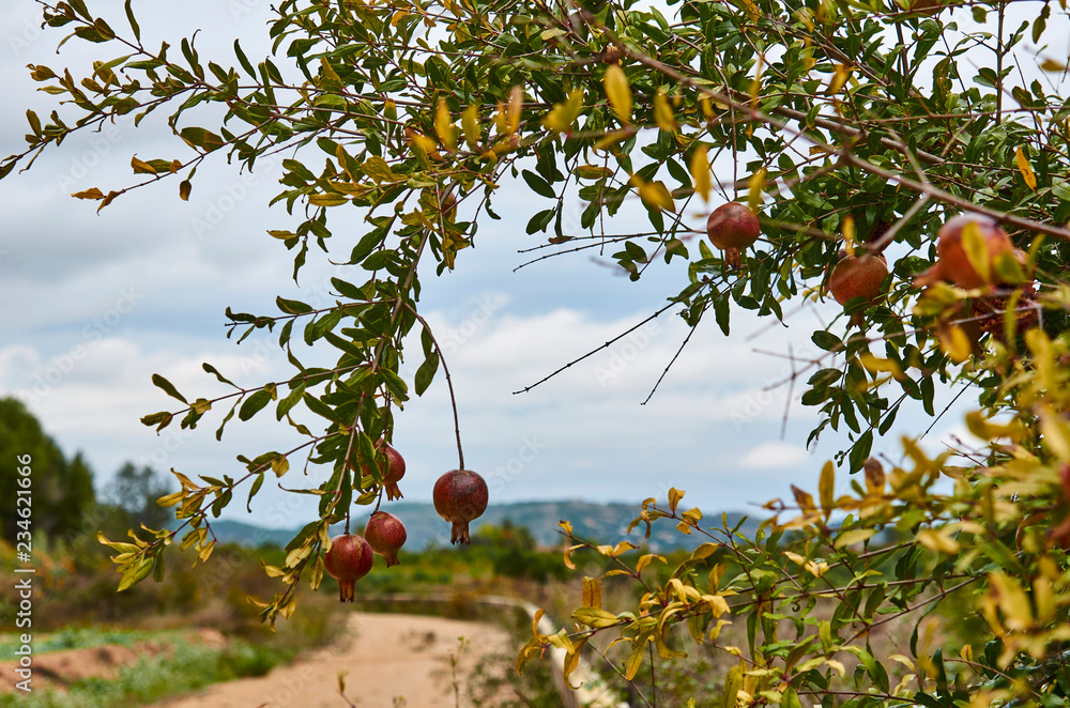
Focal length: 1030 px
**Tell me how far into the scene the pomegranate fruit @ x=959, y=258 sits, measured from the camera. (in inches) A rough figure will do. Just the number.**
33

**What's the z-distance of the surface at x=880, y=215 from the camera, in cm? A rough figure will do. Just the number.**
100

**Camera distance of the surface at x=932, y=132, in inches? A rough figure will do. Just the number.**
40

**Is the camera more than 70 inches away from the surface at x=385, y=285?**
no

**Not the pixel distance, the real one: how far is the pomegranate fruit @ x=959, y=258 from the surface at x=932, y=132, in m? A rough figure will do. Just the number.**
0.21

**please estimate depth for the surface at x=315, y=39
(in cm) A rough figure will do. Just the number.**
108

